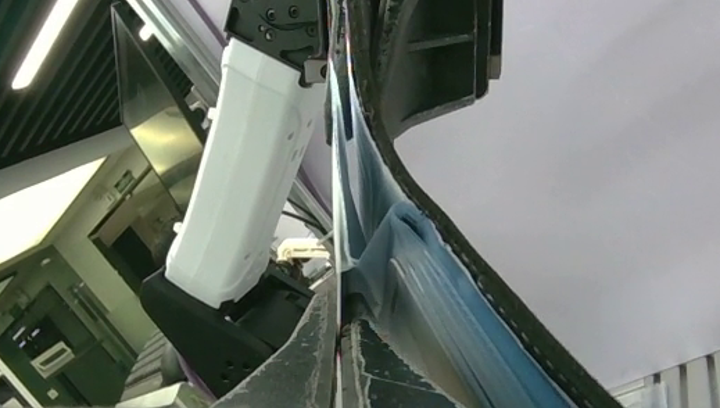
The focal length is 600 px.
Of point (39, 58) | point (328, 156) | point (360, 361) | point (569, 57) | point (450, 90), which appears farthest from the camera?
point (39, 58)

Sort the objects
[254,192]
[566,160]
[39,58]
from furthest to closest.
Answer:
[39,58], [566,160], [254,192]

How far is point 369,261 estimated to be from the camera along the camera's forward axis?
145 millimetres

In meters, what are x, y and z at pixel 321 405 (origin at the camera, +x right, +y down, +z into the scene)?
(-0.005, 0.027, 0.079)

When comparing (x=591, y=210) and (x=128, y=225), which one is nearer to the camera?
(x=591, y=210)

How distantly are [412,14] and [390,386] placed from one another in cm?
13.7

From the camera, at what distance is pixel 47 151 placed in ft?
13.63

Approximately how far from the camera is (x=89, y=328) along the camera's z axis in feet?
13.89

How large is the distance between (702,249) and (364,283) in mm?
571

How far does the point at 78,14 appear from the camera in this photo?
3213 mm

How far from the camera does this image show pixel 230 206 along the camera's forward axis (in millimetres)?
382

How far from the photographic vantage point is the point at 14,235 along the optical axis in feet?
13.58

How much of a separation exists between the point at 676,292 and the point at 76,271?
171.76 inches

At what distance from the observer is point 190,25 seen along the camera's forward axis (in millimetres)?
745

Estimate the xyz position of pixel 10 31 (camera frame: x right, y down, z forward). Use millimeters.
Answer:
(-1704, -842, 2908)

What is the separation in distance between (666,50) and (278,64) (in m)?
0.39

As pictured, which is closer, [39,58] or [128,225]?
[39,58]

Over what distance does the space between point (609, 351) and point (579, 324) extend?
0.155 ft

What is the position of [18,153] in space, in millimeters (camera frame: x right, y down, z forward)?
(-2271, -337, 3939)

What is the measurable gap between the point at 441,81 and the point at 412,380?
0.15m

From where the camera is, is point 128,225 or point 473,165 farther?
point 128,225

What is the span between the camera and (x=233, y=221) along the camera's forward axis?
1.264 feet

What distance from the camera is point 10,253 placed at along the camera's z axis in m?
4.21
